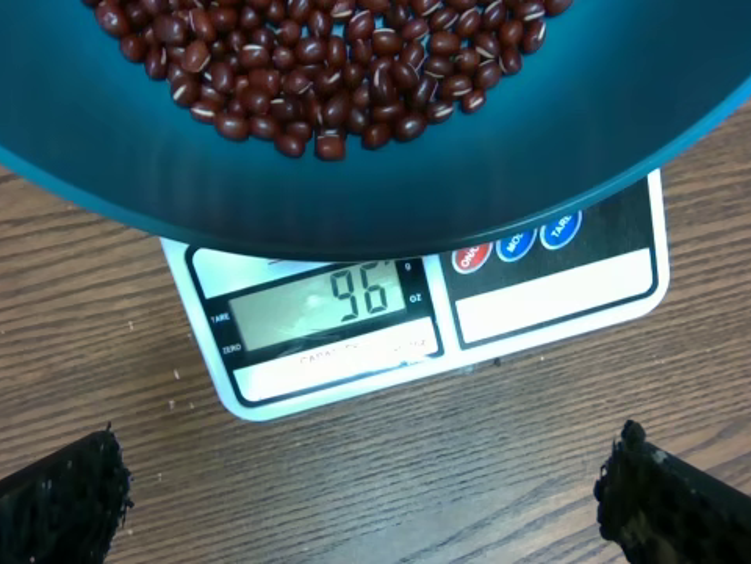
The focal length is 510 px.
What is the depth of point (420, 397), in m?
0.182
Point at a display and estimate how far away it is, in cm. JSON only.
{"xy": [351, 295], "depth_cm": 15.8}
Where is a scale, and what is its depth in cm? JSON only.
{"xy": [319, 331], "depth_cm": 16.0}
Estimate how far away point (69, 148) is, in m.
0.079
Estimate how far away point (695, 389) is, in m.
0.187
